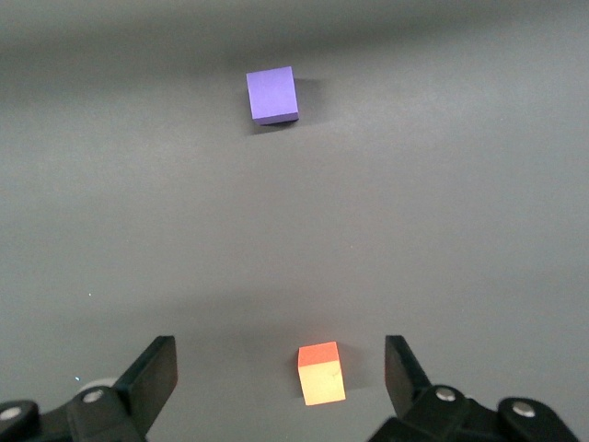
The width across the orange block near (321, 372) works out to 0.064 metres.
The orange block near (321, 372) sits 0.525 metres from the camera.
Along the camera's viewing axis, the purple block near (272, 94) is 0.474 metres out.
